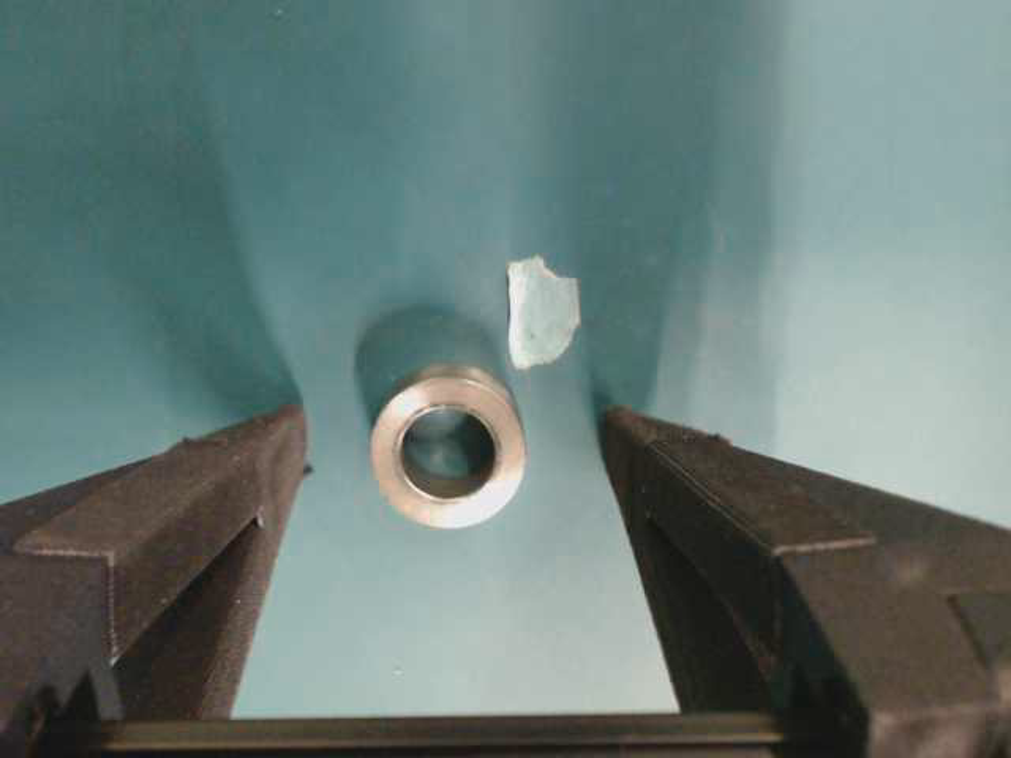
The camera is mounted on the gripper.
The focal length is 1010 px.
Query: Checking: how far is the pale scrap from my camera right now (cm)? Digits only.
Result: 16.5
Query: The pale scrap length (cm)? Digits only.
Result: 1.8
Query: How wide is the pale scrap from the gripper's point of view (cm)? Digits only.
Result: 1.2
